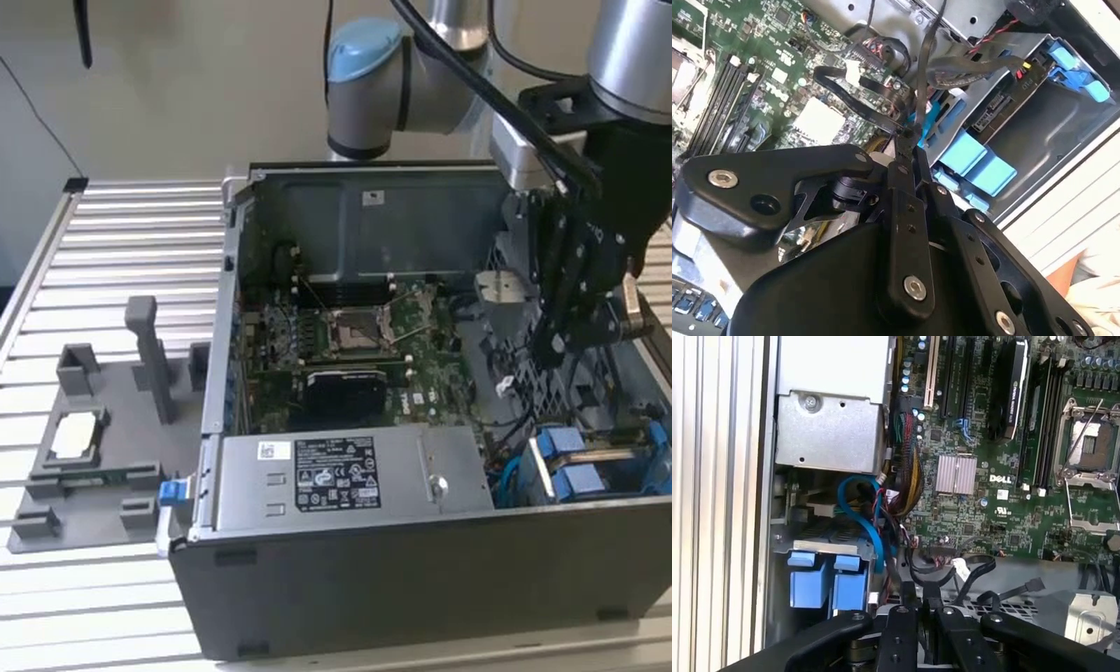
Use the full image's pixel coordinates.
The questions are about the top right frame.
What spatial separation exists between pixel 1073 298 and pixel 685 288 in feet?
2.521

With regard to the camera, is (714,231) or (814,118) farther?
(814,118)

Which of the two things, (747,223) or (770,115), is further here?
(770,115)

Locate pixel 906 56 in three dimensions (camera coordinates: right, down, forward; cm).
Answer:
(1.2, -11.4, 28.4)

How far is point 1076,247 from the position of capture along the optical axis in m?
0.444

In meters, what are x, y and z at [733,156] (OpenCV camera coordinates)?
(-0.045, -0.003, 0.077)

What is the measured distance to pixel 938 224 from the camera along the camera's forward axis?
0.336 ft

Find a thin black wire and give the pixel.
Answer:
(923, 77)

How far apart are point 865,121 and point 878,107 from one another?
24 millimetres

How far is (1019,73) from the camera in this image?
0.538 feet

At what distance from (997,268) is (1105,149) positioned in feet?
1.181

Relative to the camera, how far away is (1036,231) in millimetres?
425

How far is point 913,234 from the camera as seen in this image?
8.1cm

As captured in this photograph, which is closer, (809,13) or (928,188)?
(928,188)

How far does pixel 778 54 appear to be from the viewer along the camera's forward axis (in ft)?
0.932

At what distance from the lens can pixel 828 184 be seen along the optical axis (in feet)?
0.337

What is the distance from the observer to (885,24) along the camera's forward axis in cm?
28.3

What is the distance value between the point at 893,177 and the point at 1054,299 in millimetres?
68
